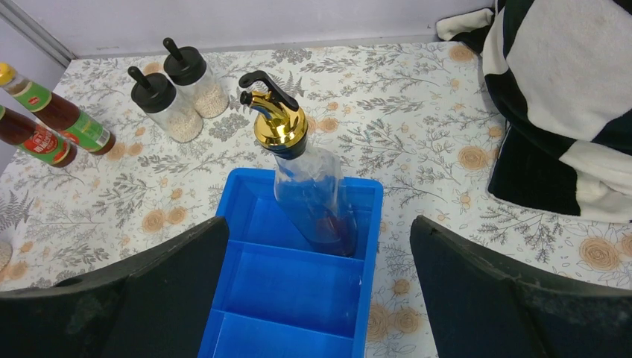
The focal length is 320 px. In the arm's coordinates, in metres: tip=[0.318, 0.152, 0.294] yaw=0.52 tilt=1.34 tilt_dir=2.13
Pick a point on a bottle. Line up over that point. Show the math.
Bottle: pixel (310, 188)
Going straight down, the gripper lands at: (358, 288)
Gap right in the picture ≈ -0.024 m
Gap up in the picture ≈ 0.061 m
Picture right, in the arm's axes = (cos(yaw), sin(yaw)) = (cos(0.52), sin(0.52)) = (0.868, 0.497)
Picture up, in the arm's axes = (-sin(yaw), cos(yaw)) = (-0.497, 0.868)
Move = gap right × picture right + gap up × picture up = -0.024 × (0.868, 0.497) + 0.061 × (-0.497, 0.868) = (-0.051, 0.041) m
Target = tip + move = (0.318, 0.152) + (-0.051, 0.041) = (0.267, 0.193) m
Distance to move = √((-0.051)² + 0.041²) = 0.065 m
Lined up to begin with (within 0.02 m)? 0.065 ≥ 0.02, so no
